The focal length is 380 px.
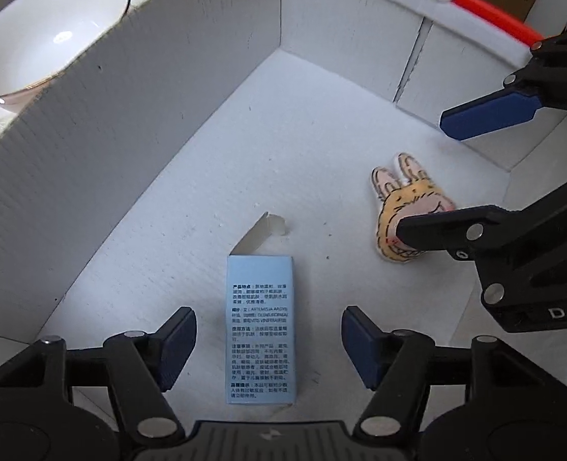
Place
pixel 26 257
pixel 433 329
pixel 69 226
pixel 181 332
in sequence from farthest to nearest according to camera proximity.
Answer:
pixel 433 329
pixel 69 226
pixel 26 257
pixel 181 332

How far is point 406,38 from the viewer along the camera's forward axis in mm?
204

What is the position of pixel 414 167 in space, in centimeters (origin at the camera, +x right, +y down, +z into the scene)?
(7.4, -3.5, 20.4)

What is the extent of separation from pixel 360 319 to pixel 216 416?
0.10 metres

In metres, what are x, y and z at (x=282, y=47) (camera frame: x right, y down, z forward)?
(0.000, -0.142, 0.273)

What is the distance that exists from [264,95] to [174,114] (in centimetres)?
7.3

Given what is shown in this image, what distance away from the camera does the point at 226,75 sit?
235mm

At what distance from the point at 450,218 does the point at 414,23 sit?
0.13m

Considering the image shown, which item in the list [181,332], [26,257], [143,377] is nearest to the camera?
[143,377]

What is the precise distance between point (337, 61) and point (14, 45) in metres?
0.23

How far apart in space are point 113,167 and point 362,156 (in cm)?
15.2

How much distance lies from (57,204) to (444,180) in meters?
0.23

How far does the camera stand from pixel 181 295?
0.663 ft

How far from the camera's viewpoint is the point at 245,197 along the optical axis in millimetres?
226

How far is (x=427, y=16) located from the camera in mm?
179

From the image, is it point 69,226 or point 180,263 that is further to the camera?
point 180,263

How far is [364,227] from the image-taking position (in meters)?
0.22

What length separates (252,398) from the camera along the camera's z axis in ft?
0.51

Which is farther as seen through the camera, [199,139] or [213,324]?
[199,139]

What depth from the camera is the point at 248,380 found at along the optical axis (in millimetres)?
157

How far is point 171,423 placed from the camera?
62 millimetres

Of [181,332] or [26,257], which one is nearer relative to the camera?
[181,332]

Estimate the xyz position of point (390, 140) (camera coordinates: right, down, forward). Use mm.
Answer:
(73, -60, 247)
